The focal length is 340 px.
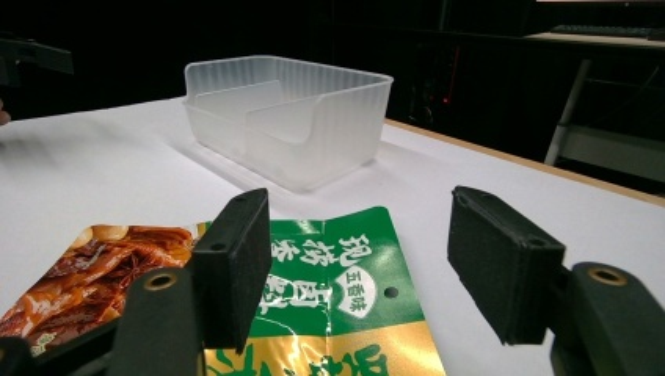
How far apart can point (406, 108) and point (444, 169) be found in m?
1.399

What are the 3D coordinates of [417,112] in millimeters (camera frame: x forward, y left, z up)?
(1866, -471, 415)

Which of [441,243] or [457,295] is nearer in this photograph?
[457,295]

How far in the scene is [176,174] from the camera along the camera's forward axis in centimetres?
35.8

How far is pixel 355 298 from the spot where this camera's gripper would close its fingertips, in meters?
0.100

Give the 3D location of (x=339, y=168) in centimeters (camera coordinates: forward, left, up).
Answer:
(34.5, -0.8, 1.9)

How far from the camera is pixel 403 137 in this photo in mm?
471

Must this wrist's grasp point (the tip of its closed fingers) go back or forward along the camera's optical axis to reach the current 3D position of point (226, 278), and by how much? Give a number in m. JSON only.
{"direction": "back", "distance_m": 0.045}

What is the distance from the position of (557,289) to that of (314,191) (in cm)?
27.1

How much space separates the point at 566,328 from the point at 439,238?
211 millimetres

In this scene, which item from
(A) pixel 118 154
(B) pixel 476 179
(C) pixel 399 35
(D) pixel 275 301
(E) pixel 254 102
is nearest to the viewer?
(D) pixel 275 301

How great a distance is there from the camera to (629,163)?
53.74 inches

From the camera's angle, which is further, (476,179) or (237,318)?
(476,179)

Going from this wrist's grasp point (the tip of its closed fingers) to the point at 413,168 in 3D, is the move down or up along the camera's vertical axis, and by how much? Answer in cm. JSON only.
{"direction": "up", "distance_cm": 2.8}

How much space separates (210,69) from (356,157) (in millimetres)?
228

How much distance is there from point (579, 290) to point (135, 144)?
47.3cm

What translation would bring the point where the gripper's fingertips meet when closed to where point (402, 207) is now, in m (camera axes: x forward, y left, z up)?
(0.198, -0.055, -0.012)

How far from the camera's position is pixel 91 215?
0.288 meters

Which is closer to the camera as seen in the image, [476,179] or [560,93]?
[476,179]

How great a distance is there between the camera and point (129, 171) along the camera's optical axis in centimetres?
36.1

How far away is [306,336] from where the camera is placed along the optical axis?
0.578ft

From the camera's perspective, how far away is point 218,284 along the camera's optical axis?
0.221 feet

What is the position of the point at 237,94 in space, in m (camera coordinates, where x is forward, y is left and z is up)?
(0.437, 0.121, 0.119)

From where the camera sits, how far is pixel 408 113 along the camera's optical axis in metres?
1.710

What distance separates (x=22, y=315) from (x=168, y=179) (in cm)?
18.1

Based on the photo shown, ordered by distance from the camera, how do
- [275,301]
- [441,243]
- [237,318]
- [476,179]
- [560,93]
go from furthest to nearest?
[560,93] → [476,179] → [441,243] → [275,301] → [237,318]

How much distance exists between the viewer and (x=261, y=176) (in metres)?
0.362
